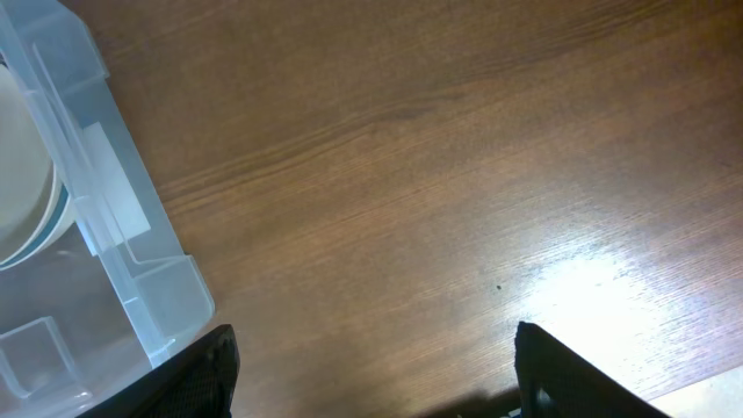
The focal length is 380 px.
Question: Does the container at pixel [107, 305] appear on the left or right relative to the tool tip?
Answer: left

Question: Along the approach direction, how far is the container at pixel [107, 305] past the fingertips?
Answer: 249 millimeters

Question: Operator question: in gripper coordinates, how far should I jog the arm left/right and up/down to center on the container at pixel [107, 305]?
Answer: 283 millimeters left, then 192 millimeters down

